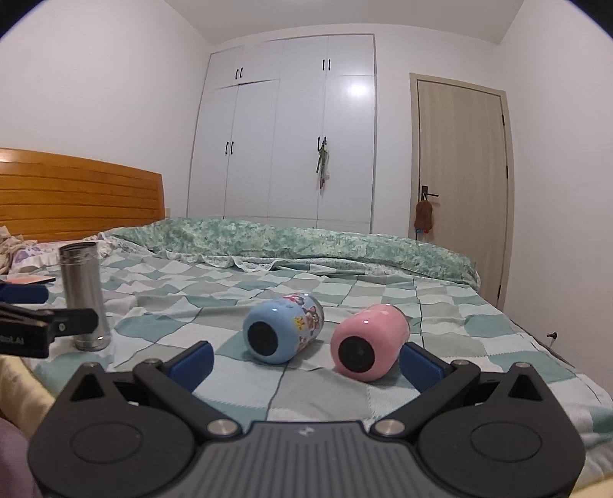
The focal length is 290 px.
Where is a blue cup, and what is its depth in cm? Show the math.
Pixel: (282, 330)
Edges: (277, 298), (291, 359)
Apparent size = sqrt((291 - 277)**2 + (359 - 298)**2) = 63 px
True size ~ 8.2 cm
Depth = focal length * true size / apparent size = 290 * 8.2 / 63 = 37.7 cm
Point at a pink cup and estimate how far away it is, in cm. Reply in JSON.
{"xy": [368, 347], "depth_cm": 31.1}
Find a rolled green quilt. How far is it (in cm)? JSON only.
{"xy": [291, 236], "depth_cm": 121.6}
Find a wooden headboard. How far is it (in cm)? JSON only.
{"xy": [77, 195], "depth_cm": 125.7}
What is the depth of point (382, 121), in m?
2.070
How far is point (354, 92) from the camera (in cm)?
207.5
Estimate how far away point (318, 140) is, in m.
2.212
